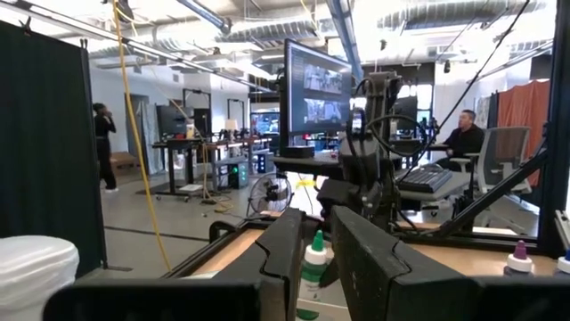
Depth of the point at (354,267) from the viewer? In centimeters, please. About 8.1 cm.
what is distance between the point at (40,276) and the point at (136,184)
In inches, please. About 170.9 in.
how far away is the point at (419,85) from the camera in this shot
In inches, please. About 190.2 in.
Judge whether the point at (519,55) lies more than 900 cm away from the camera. No.
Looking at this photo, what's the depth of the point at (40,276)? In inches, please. About 43.2 in.
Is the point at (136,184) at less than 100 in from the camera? No.
